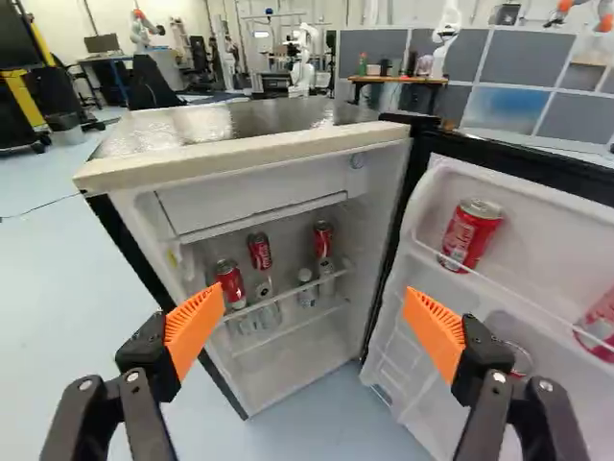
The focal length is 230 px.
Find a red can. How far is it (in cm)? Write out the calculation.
Position in the image: (476, 220)
Edge pixels: (448, 268), (486, 200)
Size in the image = sqrt((486 - 448)^2 + (268 - 200)^2) = 78 px
Real size ≈ 10.9 cm
Distance from the camera = focal length * real size / size in the image = 230 * 10.9 / 78 = 32.1 cm
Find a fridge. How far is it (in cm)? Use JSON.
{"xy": [179, 194], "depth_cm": 34.0}
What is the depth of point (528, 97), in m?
2.676
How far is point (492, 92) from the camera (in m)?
2.751
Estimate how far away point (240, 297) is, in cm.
58.1
